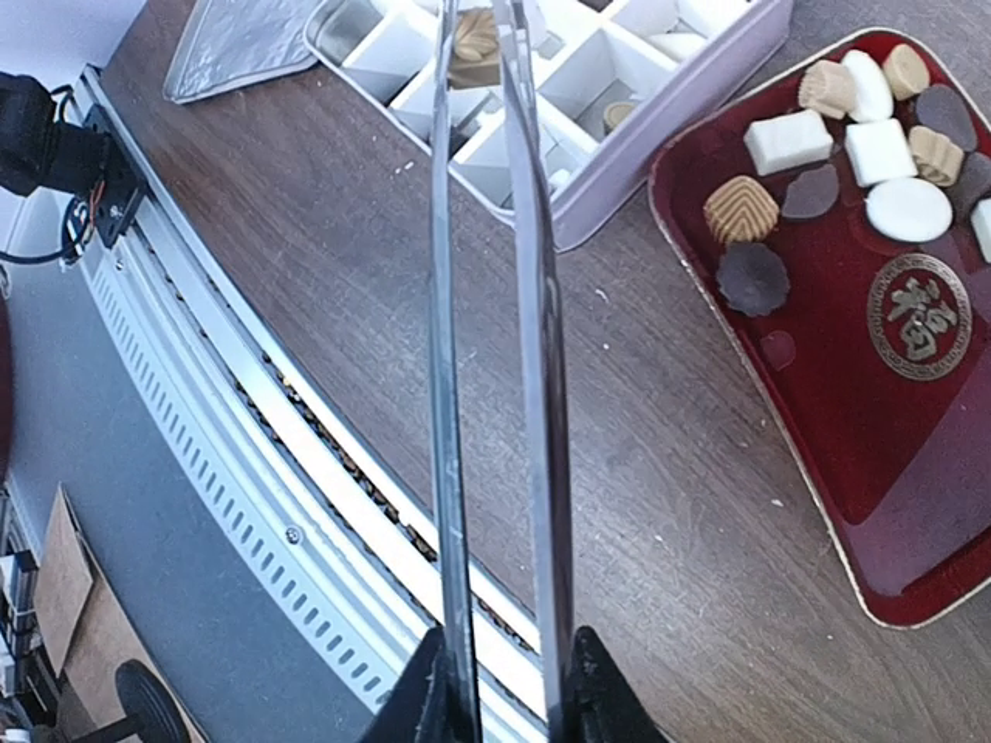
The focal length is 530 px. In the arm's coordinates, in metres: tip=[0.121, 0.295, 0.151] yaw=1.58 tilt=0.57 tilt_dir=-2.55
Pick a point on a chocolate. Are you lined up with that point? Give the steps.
Chocolate: at (751, 274)
Spot straight below the gripper: (618, 505)
Gap right in the picture ≈ 0.060 m
Gap up in the picture ≈ 0.094 m
Picture right, in the arm's axes = (cos(yaw), sin(yaw)) = (cos(1.58), sin(1.58)) = (-0.009, 1.000)
Picture up, in the arm's axes = (-sin(yaw), cos(yaw)) = (-1.000, -0.009)
Move = gap right * picture right + gap up * picture up = 0.060 * (-0.009, 1.000) + 0.094 * (-1.000, -0.009) = (-0.095, 0.059) m
New position = tip + move = (0.121, 0.295) + (-0.095, 0.059) = (0.026, 0.354) m
Length of the move = sqrt((-0.095)^2 + 0.059^2) = 0.112 m
Lined up (within 0.02 m)? 0.112 >= 0.02, so no
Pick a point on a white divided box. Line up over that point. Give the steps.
White divided box: at (596, 61)
Spot straight below the gripper: (618, 505)
Gap right in the picture ≈ 0.008 m (measured in the arm's xy plane; from this camera angle, the point appears left of the landing spot)
Gap up in the picture ≈ 0.190 m
Picture right, in the arm's axes = (cos(yaw), sin(yaw)) = (cos(1.58), sin(1.58)) = (-0.009, 1.000)
Picture up, in the arm's axes = (-sin(yaw), cos(yaw)) = (-1.000, -0.009)
Move = gap right * picture right + gap up * picture up = 0.008 * (-0.009, 1.000) + 0.190 * (-1.000, -0.009) = (-0.190, 0.006) m
New position = tip + move = (0.121, 0.295) + (-0.190, 0.006) = (-0.069, 0.301) m
Length of the move = sqrt((-0.190)^2 + 0.006^2) = 0.190 m
Lined up before the move (within 0.02 m)? 0.190 >= 0.02, so no
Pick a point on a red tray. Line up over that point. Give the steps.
Red tray: at (889, 448)
Spot straight below the gripper: (618, 505)
Gap right in the picture ≈ 0.124 m
Gap up in the picture ≈ 0.021 m
Picture right, in the arm's axes = (cos(yaw), sin(yaw)) = (cos(1.58), sin(1.58)) = (-0.009, 1.000)
Picture up, in the arm's axes = (-sin(yaw), cos(yaw)) = (-1.000, -0.009)
Move = gap right * picture right + gap up * picture up = 0.124 * (-0.009, 1.000) + 0.021 * (-1.000, -0.009) = (-0.022, 0.124) m
New position = tip + move = (0.121, 0.295) + (-0.022, 0.124) = (0.099, 0.419) m
Length of the move = sqrt((-0.022)^2 + 0.124^2) = 0.126 m
Lined up before the move (within 0.02 m)? 0.126 >= 0.02, so no
